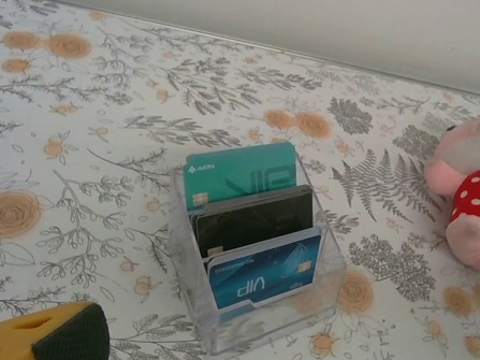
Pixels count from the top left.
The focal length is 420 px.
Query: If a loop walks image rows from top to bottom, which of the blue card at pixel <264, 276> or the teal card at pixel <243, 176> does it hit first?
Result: The teal card.
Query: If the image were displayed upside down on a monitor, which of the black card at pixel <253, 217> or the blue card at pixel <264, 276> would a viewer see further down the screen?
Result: The black card.
